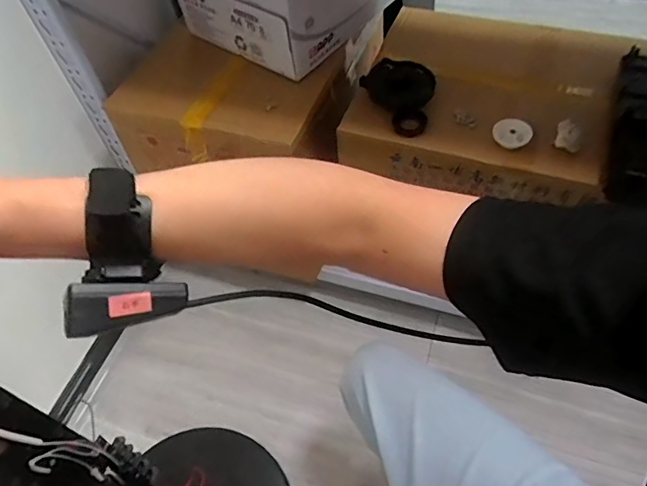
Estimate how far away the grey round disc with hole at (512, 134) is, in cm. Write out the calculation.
Edges: (491, 133), (533, 133)
Real span ≈ 6.9 cm
Span in pixels = 533 - 491 = 42 px
Focal length ≈ 510 px
Depth = focal length · real span / span in pixels = 510 · 6.9 / 42 = 83.8 cm
